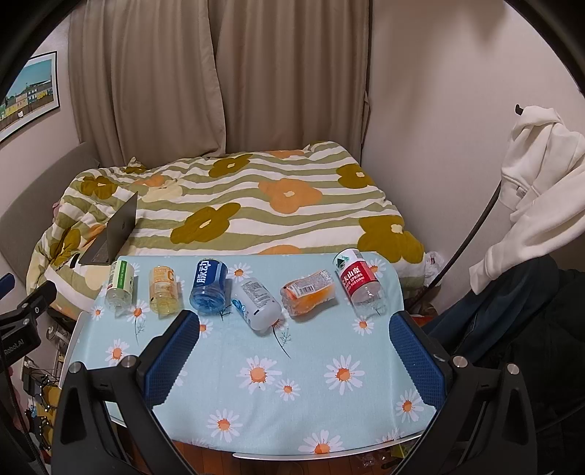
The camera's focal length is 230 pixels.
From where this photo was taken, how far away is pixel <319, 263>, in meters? 0.482 m
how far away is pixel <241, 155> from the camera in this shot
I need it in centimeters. 130.6 cm
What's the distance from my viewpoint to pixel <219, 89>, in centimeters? 104.8 cm
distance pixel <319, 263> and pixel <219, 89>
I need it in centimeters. 124.1 cm
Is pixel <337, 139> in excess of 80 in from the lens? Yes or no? no
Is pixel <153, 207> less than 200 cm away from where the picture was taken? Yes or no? yes
